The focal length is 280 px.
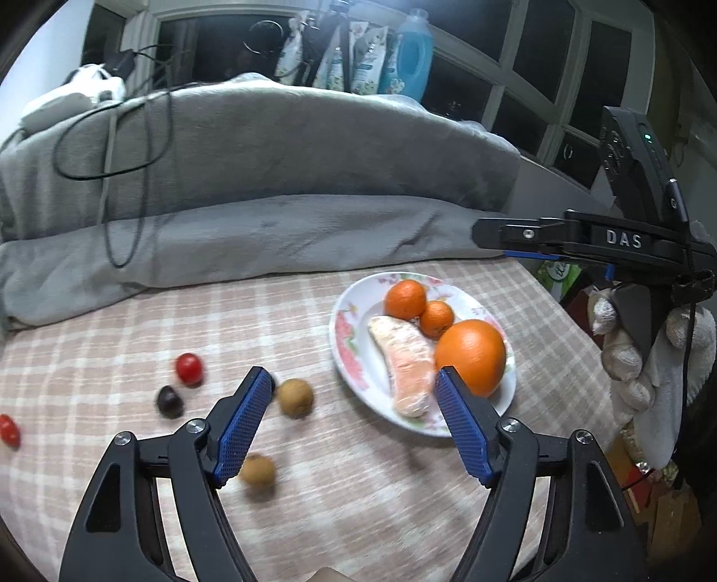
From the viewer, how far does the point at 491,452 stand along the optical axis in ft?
0.212

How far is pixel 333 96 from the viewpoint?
0.242 m

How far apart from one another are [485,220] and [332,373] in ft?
0.558

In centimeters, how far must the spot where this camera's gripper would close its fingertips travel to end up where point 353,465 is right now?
9.6

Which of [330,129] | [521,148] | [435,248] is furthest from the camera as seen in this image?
[521,148]

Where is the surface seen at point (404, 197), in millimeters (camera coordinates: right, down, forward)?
(70, -137, 357)

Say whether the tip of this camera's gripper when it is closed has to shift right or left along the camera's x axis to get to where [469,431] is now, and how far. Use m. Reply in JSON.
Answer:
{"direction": "right", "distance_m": 0.039}

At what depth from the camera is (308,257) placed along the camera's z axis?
0.306 meters

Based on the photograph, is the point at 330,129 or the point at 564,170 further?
the point at 564,170

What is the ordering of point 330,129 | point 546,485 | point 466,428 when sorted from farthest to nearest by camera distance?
point 330,129 → point 546,485 → point 466,428

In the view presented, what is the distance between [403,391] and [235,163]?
0.272m

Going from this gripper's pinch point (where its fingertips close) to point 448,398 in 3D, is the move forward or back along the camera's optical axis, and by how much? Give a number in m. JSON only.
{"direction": "back", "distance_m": 0.028}

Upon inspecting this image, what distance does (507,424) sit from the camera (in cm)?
7.1

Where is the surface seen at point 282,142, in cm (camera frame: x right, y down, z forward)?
(-7.6, -16.6, 25.5)

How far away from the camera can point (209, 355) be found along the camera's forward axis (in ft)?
0.698

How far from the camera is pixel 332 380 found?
0.737 ft

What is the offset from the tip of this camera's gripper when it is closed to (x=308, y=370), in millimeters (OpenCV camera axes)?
(-38, 28, 97)

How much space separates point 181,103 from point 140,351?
0.240m

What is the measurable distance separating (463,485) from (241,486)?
0.164 m

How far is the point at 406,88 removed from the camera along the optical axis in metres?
0.517

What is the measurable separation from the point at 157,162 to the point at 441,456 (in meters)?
0.381

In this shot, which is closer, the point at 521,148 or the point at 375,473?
the point at 375,473

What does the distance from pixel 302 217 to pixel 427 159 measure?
0.194 metres

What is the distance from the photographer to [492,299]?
36.0 centimetres

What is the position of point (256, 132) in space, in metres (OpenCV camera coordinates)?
(-0.100, -0.170, 0.236)

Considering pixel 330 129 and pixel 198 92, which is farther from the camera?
pixel 330 129

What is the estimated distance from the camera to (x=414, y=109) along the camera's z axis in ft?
0.954
